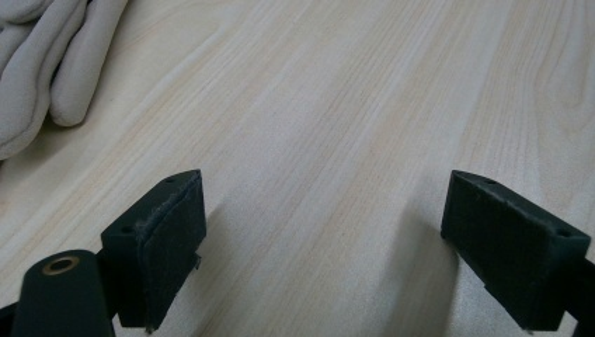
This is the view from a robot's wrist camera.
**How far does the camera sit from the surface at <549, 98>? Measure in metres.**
Approx. 0.131 m.

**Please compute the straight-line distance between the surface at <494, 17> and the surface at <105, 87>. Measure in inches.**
Approx. 7.6 in.

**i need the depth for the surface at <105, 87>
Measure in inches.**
Approx. 5.2 in.

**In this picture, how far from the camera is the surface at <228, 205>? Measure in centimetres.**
Approx. 10.8 cm.

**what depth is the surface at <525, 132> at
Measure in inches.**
Approx. 4.8 in.

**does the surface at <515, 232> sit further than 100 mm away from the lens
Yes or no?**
No.

